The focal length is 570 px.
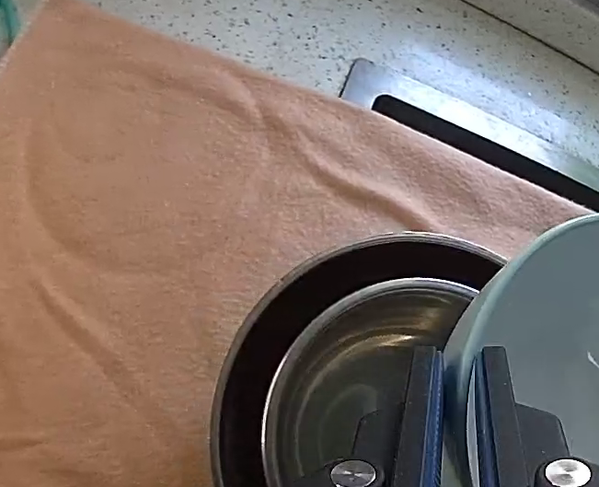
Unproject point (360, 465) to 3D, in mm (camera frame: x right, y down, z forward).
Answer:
(8, 35, 84)

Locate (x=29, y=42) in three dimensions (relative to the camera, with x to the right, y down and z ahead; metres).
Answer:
(-0.147, -0.098, 0.260)

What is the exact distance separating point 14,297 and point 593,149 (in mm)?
377

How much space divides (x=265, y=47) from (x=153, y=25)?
7.4 centimetres

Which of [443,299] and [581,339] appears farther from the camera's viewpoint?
[443,299]

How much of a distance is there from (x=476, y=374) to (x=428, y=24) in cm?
32.3

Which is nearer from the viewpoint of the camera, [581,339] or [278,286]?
[581,339]

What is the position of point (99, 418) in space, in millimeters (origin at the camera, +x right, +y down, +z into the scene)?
(-86, 71, 218)

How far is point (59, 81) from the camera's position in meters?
0.263

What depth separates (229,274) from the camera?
9.83 inches

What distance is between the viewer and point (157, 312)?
23.8cm

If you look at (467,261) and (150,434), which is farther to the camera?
(150,434)

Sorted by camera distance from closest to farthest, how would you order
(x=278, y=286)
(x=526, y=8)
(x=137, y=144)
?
(x=278, y=286), (x=137, y=144), (x=526, y=8)

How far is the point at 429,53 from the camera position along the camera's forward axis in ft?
1.193

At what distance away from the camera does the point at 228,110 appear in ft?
0.915

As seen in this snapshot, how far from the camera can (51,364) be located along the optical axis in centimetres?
22.1

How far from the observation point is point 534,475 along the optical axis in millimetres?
77

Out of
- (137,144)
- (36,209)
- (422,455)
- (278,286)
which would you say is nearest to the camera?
(422,455)

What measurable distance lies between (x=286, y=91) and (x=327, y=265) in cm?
13.6

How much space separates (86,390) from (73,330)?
0.083ft

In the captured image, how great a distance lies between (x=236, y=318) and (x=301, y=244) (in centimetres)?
4.7

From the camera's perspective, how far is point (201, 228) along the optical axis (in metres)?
0.255

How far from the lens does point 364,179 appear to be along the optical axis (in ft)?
0.913
